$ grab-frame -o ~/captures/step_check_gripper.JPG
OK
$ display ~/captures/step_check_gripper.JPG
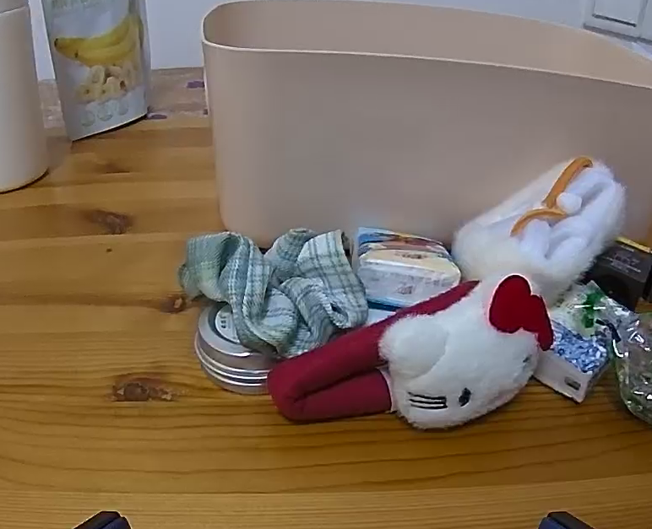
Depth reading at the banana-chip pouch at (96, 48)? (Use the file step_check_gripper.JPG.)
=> It's 49.8 centimetres away.
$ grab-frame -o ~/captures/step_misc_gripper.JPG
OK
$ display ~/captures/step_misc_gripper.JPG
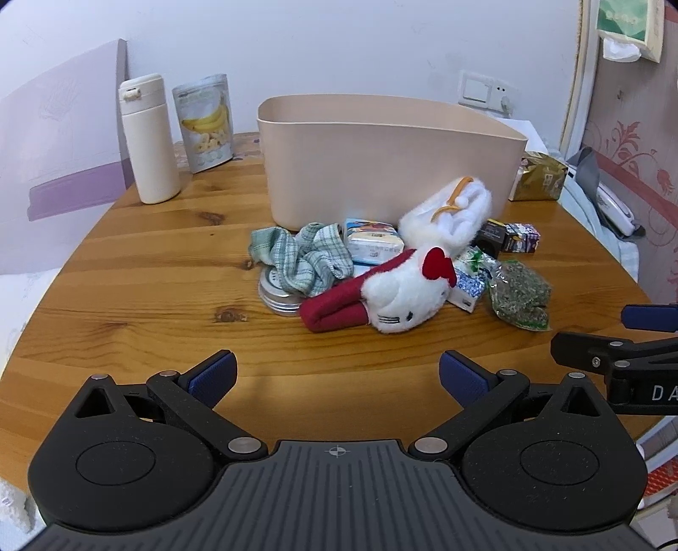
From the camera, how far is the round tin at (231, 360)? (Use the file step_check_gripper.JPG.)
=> That's 24.9 centimetres.
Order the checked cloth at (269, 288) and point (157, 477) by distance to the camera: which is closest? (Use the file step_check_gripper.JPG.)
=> Point (157, 477) is nearer.
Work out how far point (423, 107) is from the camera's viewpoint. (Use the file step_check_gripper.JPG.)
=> 29.6 centimetres.
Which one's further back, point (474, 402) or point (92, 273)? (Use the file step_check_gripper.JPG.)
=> Point (92, 273) is farther.
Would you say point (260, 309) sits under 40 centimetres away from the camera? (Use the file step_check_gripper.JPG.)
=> yes
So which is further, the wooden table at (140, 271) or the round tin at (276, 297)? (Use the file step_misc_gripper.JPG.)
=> Probably the wooden table.
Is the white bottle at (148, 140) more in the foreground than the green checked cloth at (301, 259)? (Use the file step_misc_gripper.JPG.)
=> no
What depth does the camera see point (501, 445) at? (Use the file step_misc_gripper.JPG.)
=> Approximately 5.5 centimetres.
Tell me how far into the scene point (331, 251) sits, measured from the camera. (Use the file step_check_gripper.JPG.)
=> Somewhere near 25.6 centimetres.
